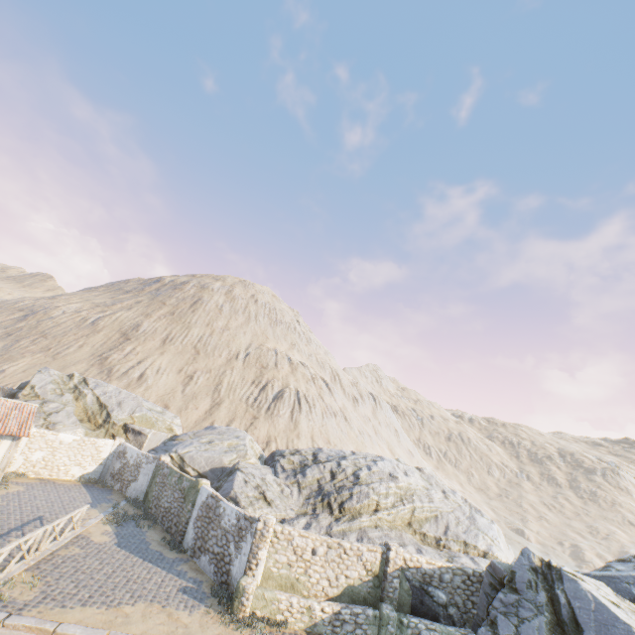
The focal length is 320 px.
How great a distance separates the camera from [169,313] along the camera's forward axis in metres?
72.0

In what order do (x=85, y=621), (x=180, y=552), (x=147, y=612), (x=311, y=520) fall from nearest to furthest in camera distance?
1. (x=85, y=621)
2. (x=147, y=612)
3. (x=180, y=552)
4. (x=311, y=520)

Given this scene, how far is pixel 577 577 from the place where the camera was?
11.5 metres

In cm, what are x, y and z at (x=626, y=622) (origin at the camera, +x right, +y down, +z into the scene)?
(927, 915, 952)

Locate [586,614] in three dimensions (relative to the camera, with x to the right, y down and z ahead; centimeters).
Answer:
(854, 942, 1006)

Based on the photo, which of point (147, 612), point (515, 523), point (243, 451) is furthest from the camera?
point (515, 523)

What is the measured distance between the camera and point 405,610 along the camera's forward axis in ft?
45.5

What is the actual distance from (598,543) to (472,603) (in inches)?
3524

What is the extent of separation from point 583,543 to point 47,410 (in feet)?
336

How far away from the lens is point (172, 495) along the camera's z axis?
1945 cm

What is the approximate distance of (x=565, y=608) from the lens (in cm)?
1049

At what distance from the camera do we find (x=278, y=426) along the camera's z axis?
4938 centimetres

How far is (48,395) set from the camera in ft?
91.6

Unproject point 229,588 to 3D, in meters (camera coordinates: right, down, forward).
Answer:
(-3.68, 11.37, 13.30)

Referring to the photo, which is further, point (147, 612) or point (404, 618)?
point (404, 618)

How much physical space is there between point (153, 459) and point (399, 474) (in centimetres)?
1816

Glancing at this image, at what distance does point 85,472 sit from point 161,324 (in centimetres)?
4634

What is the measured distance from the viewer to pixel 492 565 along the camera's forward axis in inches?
538

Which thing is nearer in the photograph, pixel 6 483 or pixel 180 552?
pixel 180 552

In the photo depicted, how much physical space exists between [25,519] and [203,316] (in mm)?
60747

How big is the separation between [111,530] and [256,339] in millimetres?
60081

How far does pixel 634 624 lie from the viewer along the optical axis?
9664 mm

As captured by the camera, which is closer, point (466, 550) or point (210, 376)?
point (466, 550)
